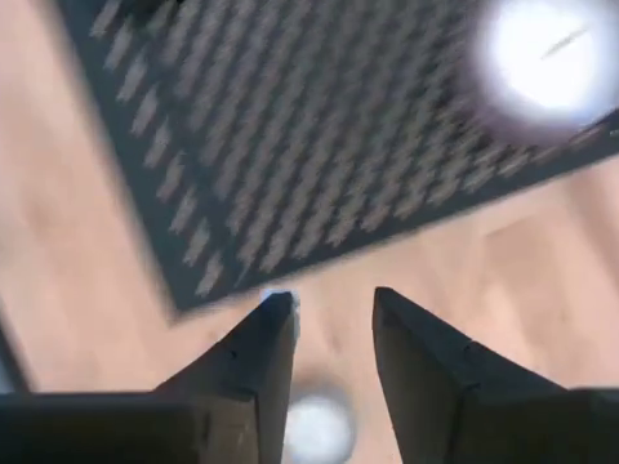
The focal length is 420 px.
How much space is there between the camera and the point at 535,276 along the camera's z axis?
1.050 ft

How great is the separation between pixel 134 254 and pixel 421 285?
22.4 cm

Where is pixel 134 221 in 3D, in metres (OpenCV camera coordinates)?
(-0.080, -0.005, 0.188)

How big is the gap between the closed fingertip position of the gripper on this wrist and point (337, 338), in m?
0.226

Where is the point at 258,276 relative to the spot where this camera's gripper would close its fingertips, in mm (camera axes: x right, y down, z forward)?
(-30, 1, 80)

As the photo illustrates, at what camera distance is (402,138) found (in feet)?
0.607

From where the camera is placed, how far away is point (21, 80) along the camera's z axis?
1.056 ft

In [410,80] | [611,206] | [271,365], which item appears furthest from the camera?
[611,206]

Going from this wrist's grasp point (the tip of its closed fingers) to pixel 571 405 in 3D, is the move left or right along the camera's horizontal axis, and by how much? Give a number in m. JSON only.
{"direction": "right", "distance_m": 0.018}

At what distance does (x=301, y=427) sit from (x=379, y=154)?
214mm

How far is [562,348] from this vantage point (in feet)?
1.058

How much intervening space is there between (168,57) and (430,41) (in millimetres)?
115

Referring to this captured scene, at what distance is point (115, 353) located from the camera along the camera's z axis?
0.330m

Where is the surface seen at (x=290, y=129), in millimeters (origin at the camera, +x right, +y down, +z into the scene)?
(-8, -45, 185)

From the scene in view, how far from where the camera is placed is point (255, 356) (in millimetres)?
67

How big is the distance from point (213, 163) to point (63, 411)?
0.528 feet

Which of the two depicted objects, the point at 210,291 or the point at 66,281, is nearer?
the point at 210,291

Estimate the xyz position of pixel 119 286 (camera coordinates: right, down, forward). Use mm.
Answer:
(-152, 44, 327)

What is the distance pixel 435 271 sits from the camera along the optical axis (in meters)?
0.321

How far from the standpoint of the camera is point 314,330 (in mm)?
326

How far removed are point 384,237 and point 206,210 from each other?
8.1 cm

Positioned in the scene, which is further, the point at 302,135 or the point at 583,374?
the point at 583,374

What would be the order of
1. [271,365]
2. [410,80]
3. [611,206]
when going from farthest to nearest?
[611,206], [410,80], [271,365]

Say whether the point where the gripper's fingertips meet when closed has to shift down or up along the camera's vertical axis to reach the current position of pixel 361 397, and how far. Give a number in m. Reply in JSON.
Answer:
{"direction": "down", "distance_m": 0.111}

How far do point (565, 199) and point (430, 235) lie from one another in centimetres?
10.4

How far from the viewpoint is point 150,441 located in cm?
3.5

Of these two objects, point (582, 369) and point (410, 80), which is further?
point (582, 369)
